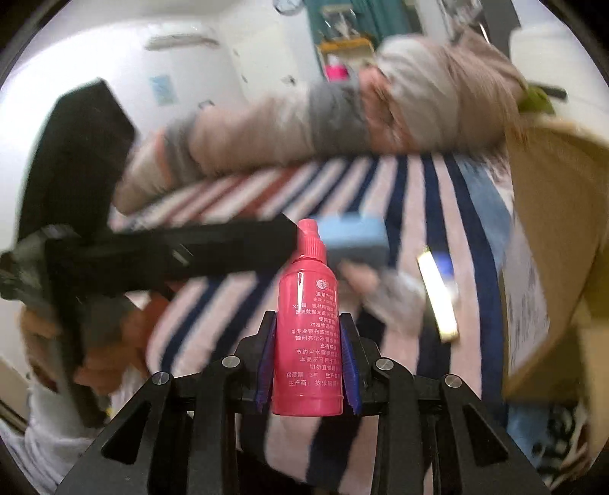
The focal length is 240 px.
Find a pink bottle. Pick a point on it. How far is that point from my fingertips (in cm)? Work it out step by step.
Where the fingertips would meet: at (306, 324), depth ≈ 12.9 cm
Pink bottle: at (307, 384), depth ≈ 8.0 cm
Forward = object depth − fingertip depth = 8.0 − 12.9 = -4.9 cm
Right of the fingertips ≈ 0.0 cm
Down from the fingertips ≈ 1.1 cm
Total distance = √(forward² + right² + down²) = √((-4.9)² + 0.0² + 1.1²) = 5.0 cm
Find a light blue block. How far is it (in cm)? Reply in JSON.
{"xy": [354, 238], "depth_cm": 20.7}
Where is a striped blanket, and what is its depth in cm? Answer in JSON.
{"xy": [447, 203], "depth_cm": 33.7}
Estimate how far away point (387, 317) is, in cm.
20.3
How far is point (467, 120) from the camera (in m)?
0.402
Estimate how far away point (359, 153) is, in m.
0.592
